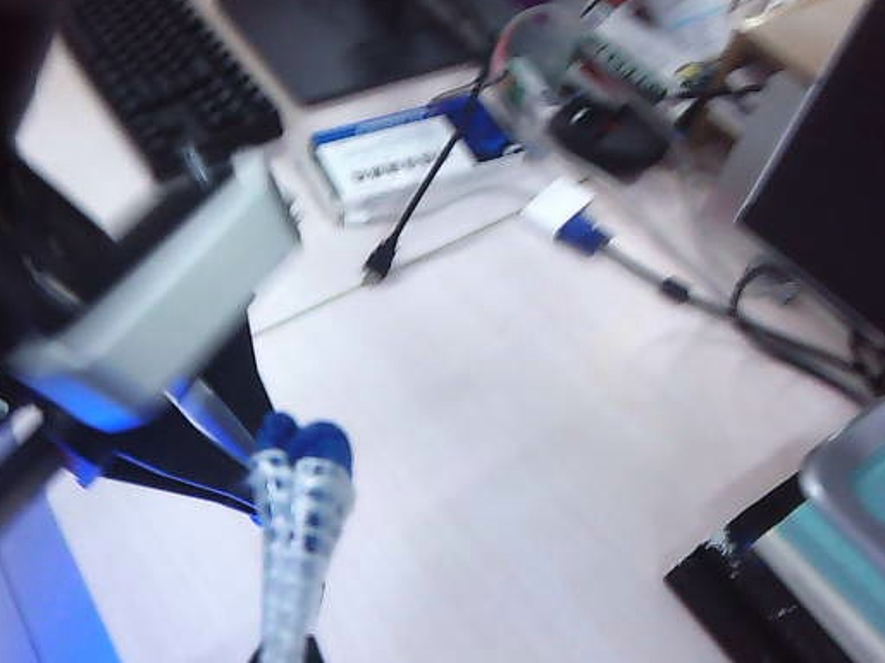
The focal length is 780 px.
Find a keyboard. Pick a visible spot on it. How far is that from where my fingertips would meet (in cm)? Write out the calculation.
Where the fingertips would meet: pixel (296, 648), depth ≈ 9.6 cm
Keyboard: pixel (171, 80), depth ≈ 77.4 cm
Forward = object depth - fingertip depth = 77.4 - 9.6 = 67.8 cm
Right of the fingertips ≈ -18.7 cm
Down from the fingertips ≈ -29.7 cm
Total distance = sqrt(forward^2 + right^2 + down^2) = sqrt(67.8^2 + (-18.7)^2 + (-29.7)^2) = 76.3 cm
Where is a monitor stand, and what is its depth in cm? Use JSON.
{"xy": [319, 31], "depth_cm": 87.2}
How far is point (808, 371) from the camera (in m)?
0.633
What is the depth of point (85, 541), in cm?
52.7
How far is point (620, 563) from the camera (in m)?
0.532
